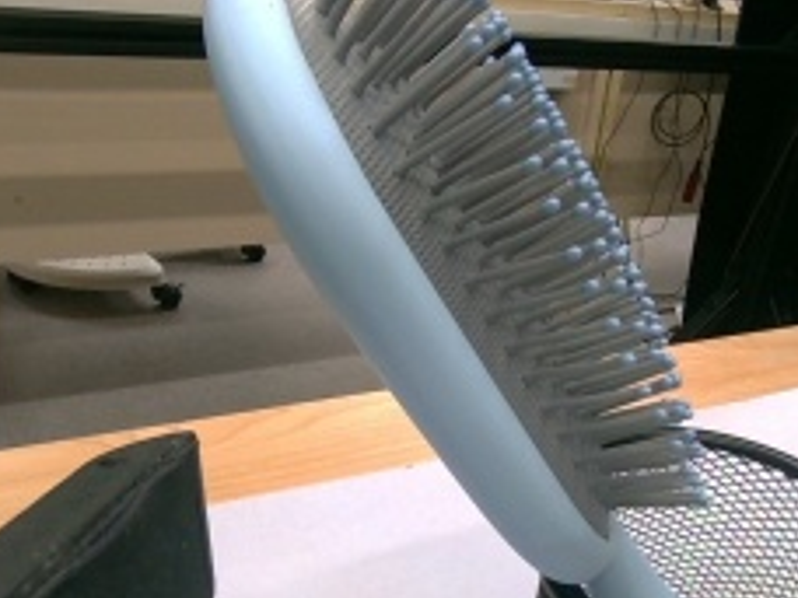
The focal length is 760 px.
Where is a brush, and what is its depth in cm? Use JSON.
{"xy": [428, 183], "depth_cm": 9.9}
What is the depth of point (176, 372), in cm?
154.7
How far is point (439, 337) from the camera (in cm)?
10.2
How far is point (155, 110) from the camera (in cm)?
114.6
